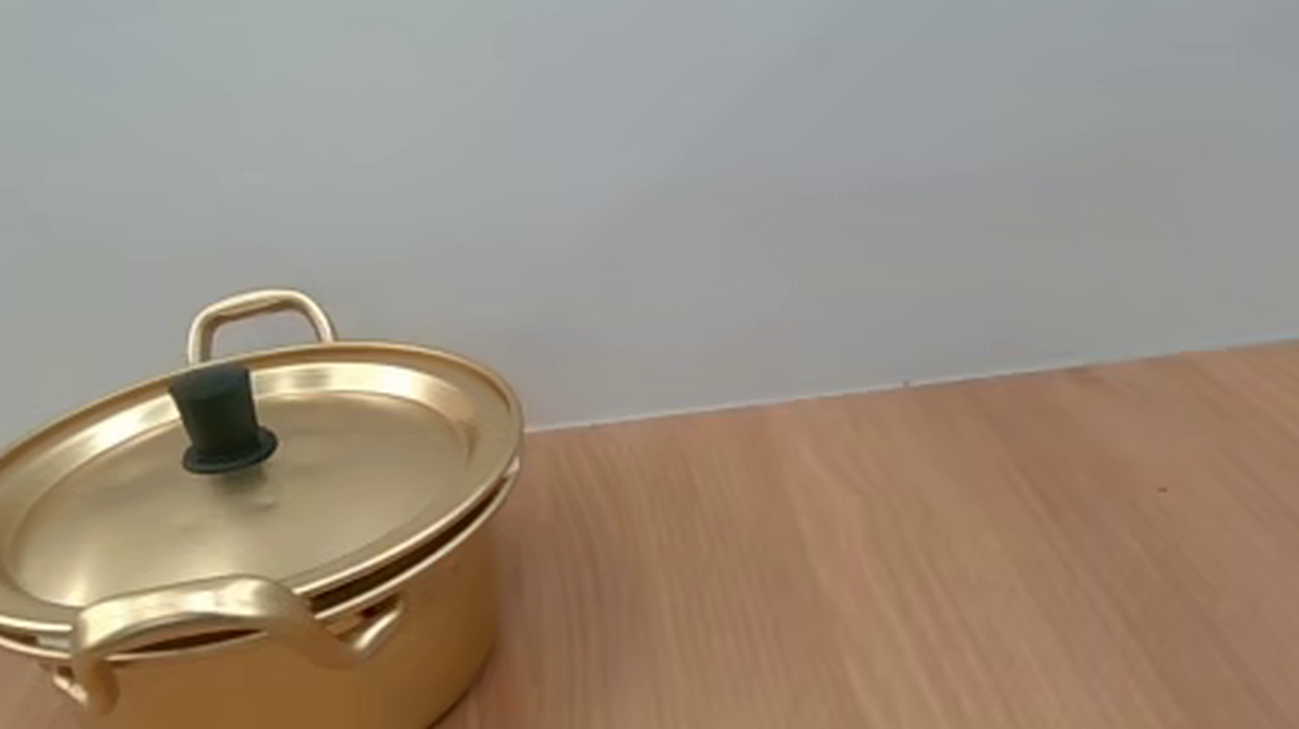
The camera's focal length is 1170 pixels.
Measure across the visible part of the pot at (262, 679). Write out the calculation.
Real size ≈ 15.4 cm
Edge pixels: (69, 694), (505, 386)
Size in pixels = √((505 - 69)² + (694 - 386)²) = 534 px
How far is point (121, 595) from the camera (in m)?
0.275
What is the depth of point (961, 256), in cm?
47.5
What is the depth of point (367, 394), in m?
0.392
